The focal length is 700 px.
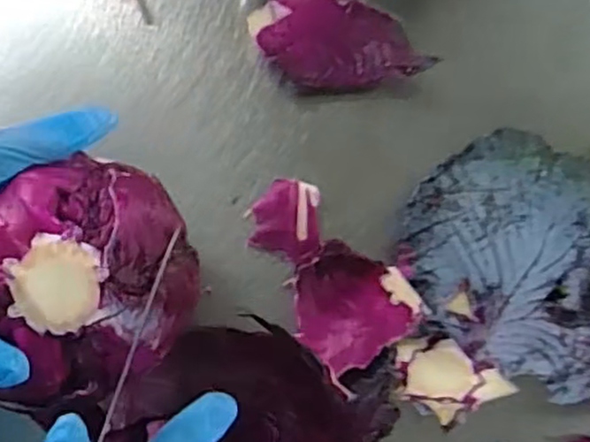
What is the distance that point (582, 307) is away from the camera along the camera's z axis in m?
0.411

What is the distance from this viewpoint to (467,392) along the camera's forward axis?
413 millimetres

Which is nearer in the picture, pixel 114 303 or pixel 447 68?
pixel 114 303

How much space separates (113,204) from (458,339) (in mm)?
240

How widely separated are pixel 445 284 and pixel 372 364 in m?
0.071

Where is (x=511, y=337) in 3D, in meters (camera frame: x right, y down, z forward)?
(0.133, 0.072, 0.439)

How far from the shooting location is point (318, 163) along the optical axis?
47.8 centimetres

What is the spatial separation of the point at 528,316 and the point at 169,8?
31.3 cm

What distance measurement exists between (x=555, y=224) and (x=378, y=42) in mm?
168

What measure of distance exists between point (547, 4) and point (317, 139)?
0.193 metres

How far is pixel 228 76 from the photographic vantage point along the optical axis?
1.575 ft

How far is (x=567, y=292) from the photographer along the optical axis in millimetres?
421

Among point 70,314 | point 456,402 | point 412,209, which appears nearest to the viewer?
point 70,314

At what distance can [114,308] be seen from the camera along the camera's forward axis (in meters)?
0.322

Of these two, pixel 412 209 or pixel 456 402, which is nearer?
pixel 456 402

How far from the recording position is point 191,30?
48.4 centimetres

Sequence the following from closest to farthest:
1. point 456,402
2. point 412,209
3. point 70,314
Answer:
point 70,314 → point 456,402 → point 412,209

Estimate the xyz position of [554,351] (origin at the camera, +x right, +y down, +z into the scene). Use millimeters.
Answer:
(151, 76, 417)

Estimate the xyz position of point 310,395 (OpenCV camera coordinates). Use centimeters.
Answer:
(0.9, 10.2, 41.1)

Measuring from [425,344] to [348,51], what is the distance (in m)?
0.203

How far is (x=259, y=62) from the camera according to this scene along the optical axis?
1.579 ft

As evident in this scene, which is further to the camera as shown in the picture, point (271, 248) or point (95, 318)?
point (271, 248)

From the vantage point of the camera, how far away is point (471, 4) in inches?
19.96
